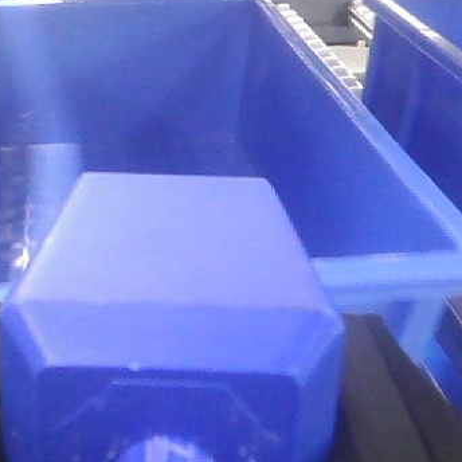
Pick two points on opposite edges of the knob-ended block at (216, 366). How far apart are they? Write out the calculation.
Physical span ≈ 4.1 cm
Opposite edges: (0, 366), (340, 366)
Span in pixels = 340 − 0 = 340 px
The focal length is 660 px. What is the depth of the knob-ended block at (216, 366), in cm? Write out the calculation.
Depth = focal length × physical span ÷ span in pixels = 660 × 4.1 ÷ 340 = 8.0 cm
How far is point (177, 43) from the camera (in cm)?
68.6
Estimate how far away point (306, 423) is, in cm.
7.7
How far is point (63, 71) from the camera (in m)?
0.691
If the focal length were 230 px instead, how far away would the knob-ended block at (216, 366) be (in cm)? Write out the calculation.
Depth = focal length × physical span ÷ span in pixels = 230 × 4.1 ÷ 340 = 2.8 cm
